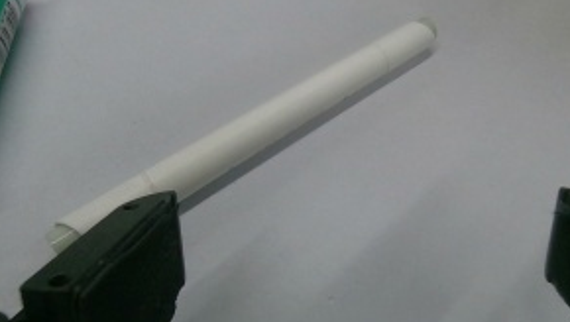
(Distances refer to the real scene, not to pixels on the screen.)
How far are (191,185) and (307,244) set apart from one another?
0.126 ft

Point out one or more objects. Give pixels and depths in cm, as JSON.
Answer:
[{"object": "white pen", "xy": [278, 120], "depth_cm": 13.9}]

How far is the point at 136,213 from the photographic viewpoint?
79 mm

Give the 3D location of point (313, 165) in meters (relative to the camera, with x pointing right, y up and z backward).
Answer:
(0.010, -0.002, -0.140)

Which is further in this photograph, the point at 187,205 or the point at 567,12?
the point at 567,12

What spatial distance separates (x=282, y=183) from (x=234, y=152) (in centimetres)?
1.8

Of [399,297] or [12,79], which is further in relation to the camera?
[12,79]

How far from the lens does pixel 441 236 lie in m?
0.125

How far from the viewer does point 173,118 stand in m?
0.150

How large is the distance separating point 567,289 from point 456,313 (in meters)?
0.039

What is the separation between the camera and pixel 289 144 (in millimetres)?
144

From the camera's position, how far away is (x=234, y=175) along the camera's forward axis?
138 mm

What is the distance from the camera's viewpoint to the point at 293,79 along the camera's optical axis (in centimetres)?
15.9

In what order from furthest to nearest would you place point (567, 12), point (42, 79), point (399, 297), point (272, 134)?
point (567, 12)
point (42, 79)
point (272, 134)
point (399, 297)

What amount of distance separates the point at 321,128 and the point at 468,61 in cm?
6.8

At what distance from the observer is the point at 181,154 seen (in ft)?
0.426

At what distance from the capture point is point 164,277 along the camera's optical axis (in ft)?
0.265

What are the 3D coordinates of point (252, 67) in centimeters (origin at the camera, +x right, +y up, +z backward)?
(-1.2, 3.5, -16.3)
